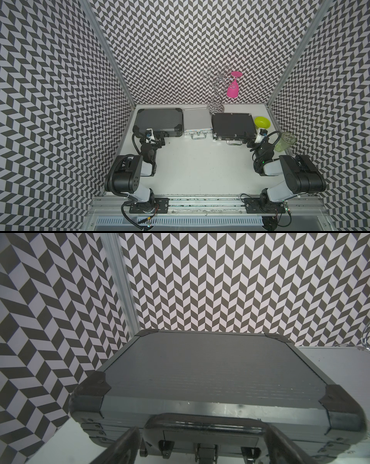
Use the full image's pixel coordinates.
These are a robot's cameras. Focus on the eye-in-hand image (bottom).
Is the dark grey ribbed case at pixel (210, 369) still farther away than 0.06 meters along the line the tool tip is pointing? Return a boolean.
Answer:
true
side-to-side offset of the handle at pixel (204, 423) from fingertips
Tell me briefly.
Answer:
0.013 meters to the right.
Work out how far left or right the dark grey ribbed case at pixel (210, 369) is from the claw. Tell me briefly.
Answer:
About 0.030 meters to the right.
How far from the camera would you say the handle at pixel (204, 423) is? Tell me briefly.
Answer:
That's 0.107 meters.
